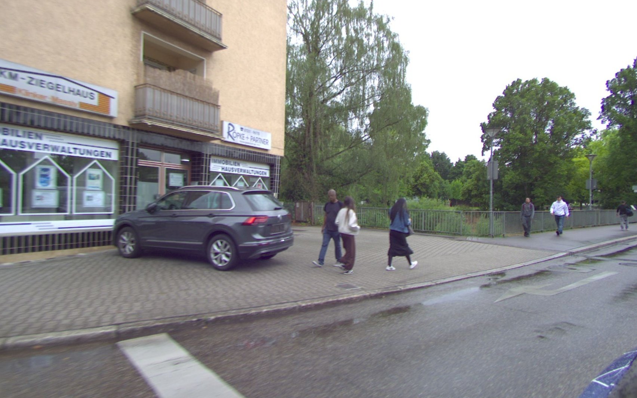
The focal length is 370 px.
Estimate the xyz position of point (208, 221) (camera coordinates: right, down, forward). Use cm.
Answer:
(-221, 44, 733)

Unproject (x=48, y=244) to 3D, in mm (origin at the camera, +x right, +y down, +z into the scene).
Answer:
(-6151, 1007, 8247)

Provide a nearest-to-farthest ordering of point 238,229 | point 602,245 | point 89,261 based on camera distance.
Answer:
point 238,229 < point 89,261 < point 602,245

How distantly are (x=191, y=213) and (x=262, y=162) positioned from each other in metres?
7.37

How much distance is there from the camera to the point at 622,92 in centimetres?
5161

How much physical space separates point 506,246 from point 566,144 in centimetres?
4959

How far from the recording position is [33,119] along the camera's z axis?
25.7ft

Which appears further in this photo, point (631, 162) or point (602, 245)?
point (631, 162)

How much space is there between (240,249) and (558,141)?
61.9 metres

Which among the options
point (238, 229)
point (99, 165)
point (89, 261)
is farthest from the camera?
point (99, 165)

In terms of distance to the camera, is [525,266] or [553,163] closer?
[525,266]

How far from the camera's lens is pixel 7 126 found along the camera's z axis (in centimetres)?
762

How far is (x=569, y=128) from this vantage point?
5483 cm

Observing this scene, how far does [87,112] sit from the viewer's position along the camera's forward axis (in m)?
8.77

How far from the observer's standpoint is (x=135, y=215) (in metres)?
8.21

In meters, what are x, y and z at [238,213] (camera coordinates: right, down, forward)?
(-1.56, 0.27, 7.15)

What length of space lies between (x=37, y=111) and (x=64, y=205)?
2.36m

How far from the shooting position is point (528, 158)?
2248 inches

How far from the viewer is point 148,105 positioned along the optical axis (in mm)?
9631

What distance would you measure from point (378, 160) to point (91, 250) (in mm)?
19735

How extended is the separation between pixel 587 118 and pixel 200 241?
2484 inches

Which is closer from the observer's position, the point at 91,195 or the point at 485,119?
the point at 91,195

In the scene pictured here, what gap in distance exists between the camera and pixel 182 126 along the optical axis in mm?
10470
